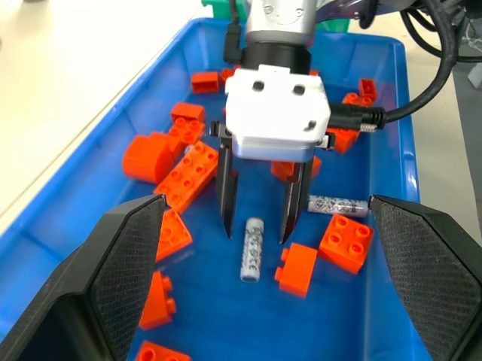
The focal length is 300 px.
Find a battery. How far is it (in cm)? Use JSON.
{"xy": [252, 249], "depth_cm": 20.6}
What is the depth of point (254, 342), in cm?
17.8
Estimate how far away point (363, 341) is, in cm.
17.2
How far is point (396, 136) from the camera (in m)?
0.194
